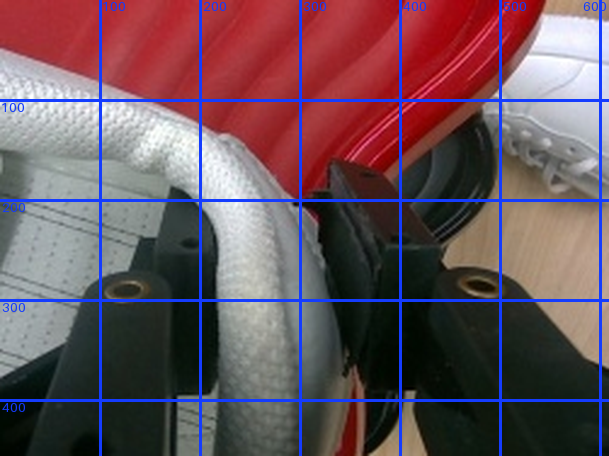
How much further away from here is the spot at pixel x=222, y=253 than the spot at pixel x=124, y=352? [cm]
The extra depth of the spot at pixel x=222, y=253 over the spot at pixel x=124, y=352 is 2.4 centimeters.
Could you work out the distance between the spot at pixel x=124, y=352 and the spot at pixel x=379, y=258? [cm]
From the spot at pixel x=124, y=352 to the spot at pixel x=379, y=258 it is 4.0 centimeters.
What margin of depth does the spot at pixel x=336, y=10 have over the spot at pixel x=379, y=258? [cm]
The depth of the spot at pixel x=336, y=10 minus the depth of the spot at pixel x=379, y=258 comes out to 9.9 centimeters.
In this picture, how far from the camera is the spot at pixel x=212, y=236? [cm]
The distance between the lens and the spot at pixel x=212, y=236 is 8.8 centimeters.
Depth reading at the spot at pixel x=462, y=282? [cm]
The picture puts the spot at pixel x=462, y=282 at a depth of 8.0 centimeters.
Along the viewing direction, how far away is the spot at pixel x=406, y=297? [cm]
From the lens, the spot at pixel x=406, y=297 is about 8.4 centimeters away.
